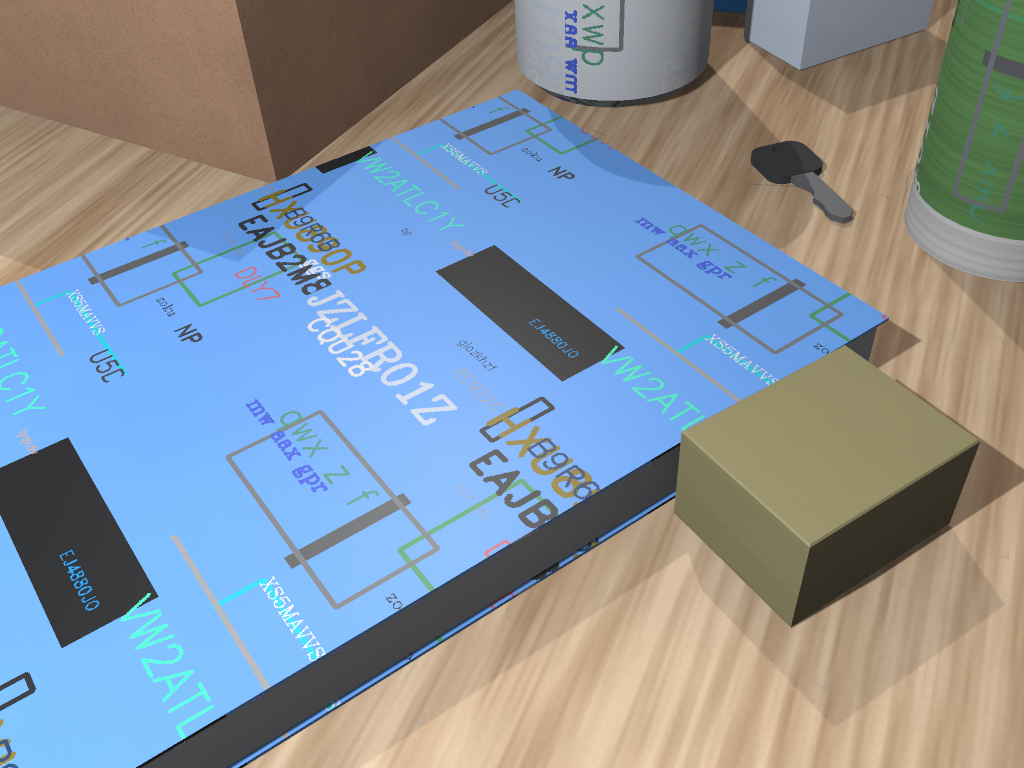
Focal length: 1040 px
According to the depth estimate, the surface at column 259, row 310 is 0.29 metres from the camera.
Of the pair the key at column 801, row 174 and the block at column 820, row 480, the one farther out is the key.
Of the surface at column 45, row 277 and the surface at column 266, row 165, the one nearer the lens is the surface at column 45, row 277.
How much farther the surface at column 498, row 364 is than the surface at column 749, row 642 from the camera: 0.04 metres.
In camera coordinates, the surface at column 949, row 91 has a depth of 0.30 metres.
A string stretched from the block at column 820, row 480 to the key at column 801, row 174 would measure 0.17 metres.
